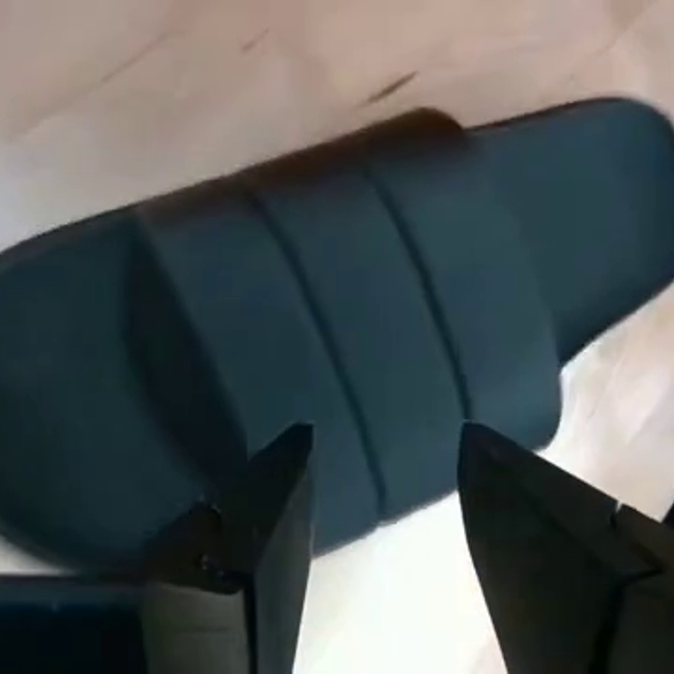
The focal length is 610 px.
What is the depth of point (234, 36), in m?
0.185
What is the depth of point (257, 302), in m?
0.133
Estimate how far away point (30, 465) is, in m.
0.146
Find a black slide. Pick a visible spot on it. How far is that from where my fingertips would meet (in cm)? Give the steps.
Where the fingertips would meet: at (368, 449), depth ≈ 11.0 cm
Black slide: at (364, 291), depth ≈ 13.5 cm
Ahead = object depth − fingertip depth = 13.5 − 11.0 = 2.5 cm
Right of the fingertips ≈ 0.1 cm
Down from the fingertips ≈ -3.1 cm
Total distance = √(ahead² + right² + down²) = √(2.5² + 0.1² + (-3.1)²) = 4.0 cm
